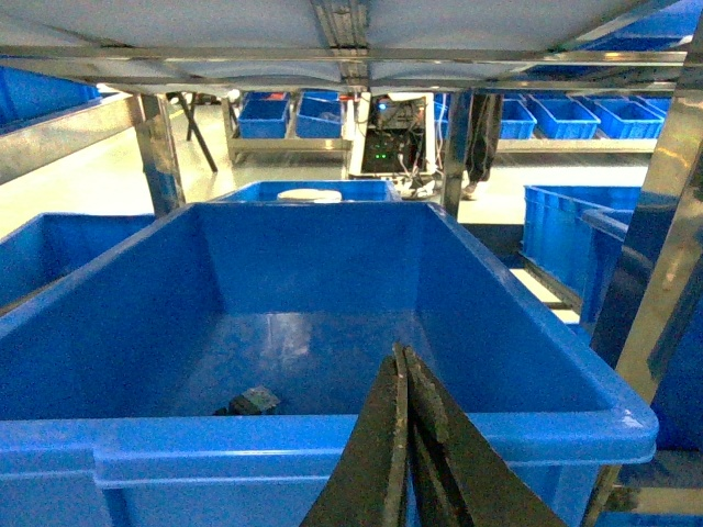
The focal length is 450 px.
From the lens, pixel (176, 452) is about 6.7 in away.
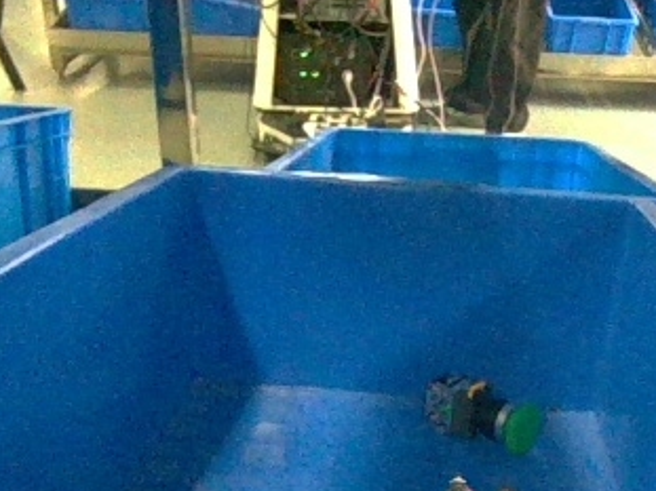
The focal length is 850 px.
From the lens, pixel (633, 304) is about 21.6 in away.
